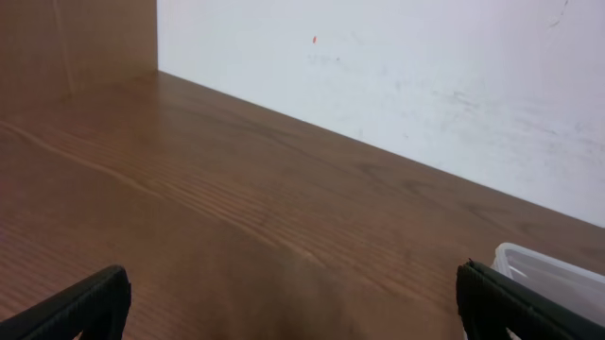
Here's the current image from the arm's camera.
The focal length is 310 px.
Input: Which object lies further away from the lens, pixel <373, 242> or pixel <34, 82>?
A: pixel <373, 242> B: pixel <34, 82>
Output: B
Input: What distance separates pixel <465, 100> from the camera?
A: 44.6 inches B: 92.1 inches C: 10.4 inches D: 21.6 inches
Output: D
Input: Tell me which of pixel <285, 101> and pixel <359, 34> is more distant from the lens.
A: pixel <285, 101> B: pixel <359, 34>
Output: A
Input: distance from camera to pixel <171, 70>?
A: 73.3 inches B: 28.5 inches C: 45.7 inches
Output: B
Input: What depth does the camera see pixel <37, 57> at?
A: 18.6 inches B: 34.1 inches
Output: A
Input: How far is it from pixel <285, 101> over to pixel <373, 242>?
A: 55.6 inches B: 28.8 inches C: 14.9 inches
Output: C
Input: Using depth, how far is pixel <465, 100> from pixel <34, 82>?
A: 28.3 inches B: 14.8 inches
Output: A
